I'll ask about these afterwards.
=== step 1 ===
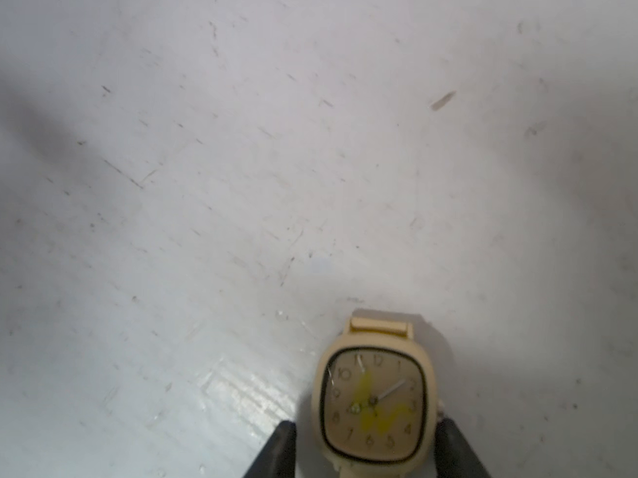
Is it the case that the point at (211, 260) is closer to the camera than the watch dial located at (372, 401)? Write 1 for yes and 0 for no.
0
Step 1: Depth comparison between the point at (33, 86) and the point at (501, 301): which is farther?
The point at (33, 86).
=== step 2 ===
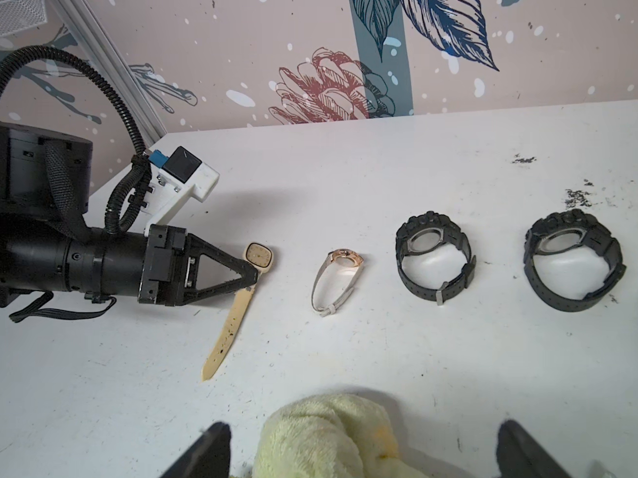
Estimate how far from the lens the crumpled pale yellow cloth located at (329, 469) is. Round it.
Roughly 16cm.
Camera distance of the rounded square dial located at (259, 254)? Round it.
Roughly 39cm.
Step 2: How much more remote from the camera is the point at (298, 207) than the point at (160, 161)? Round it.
Roughly 13cm.
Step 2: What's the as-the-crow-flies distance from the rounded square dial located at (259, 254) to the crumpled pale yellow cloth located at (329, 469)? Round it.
Roughly 26cm.
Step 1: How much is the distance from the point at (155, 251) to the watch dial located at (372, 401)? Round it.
Roughly 8cm.
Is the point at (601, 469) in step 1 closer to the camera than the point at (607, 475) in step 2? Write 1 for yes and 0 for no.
1
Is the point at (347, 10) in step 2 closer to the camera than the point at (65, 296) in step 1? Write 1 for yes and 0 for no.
0
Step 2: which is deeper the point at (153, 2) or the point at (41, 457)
The point at (153, 2).
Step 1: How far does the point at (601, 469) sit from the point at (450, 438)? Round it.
Roughly 5cm.
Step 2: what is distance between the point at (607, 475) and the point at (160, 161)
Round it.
Roughly 42cm.
